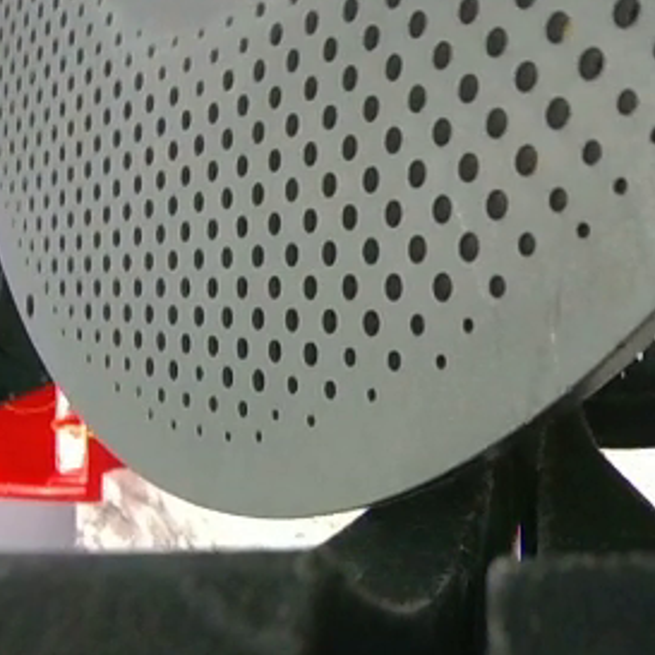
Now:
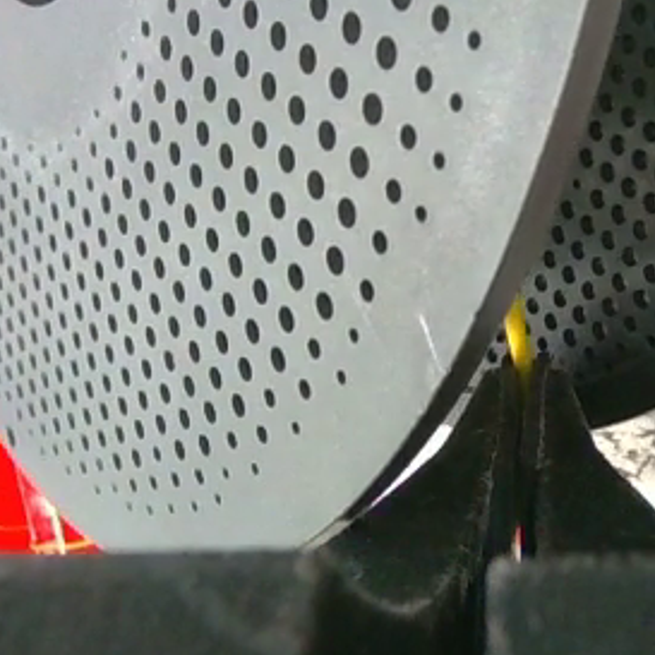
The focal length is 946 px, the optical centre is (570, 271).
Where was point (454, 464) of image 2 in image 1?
on the gripper
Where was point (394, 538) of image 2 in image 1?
on the gripper
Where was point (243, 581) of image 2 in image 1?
on the gripper
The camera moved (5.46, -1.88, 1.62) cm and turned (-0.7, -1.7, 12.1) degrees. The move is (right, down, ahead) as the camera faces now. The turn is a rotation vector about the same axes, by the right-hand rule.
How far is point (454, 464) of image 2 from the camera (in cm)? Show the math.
Match in image 1: it moves with the camera, so can't triangulate
Depth ≈ 10.4 cm
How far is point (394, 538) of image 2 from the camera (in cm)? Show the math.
Match in image 1: it moves with the camera, so can't triangulate
Depth ≈ 8.4 cm
